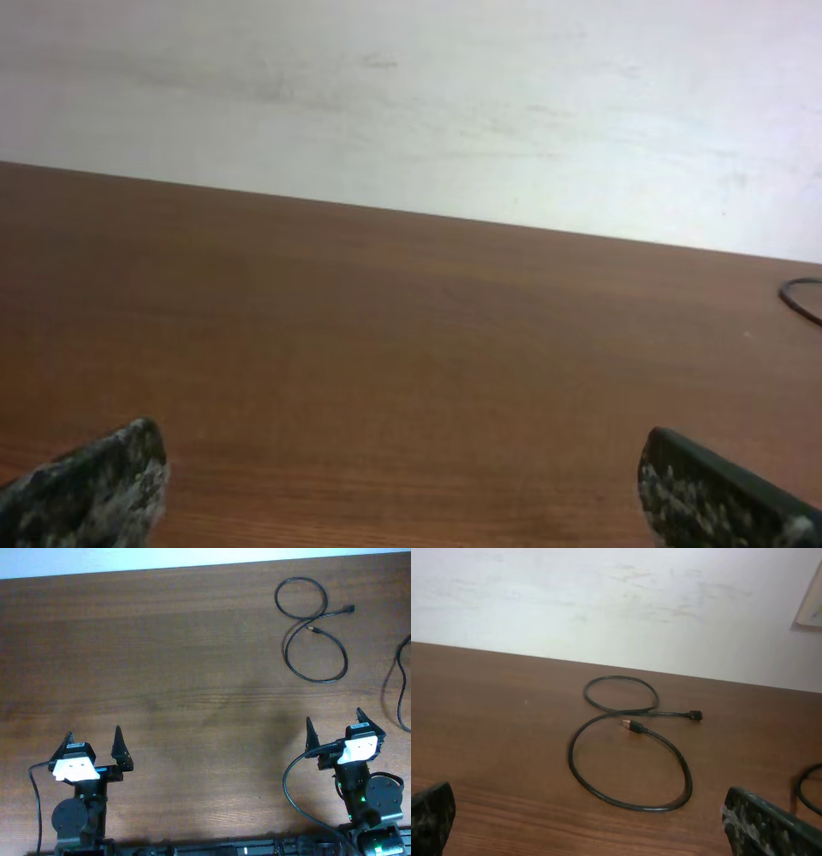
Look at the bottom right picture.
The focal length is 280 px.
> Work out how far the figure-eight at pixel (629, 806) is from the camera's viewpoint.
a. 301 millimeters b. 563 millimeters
a.
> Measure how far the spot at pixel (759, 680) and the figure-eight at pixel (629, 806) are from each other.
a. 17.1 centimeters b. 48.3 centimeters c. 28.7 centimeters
b.
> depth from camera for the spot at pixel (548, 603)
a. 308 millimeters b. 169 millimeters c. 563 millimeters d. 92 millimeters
c.
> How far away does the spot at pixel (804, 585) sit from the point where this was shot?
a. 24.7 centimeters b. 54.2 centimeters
b.
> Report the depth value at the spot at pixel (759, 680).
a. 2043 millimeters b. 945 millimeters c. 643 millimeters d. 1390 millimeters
c.
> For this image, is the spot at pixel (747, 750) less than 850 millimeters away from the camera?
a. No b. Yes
b.
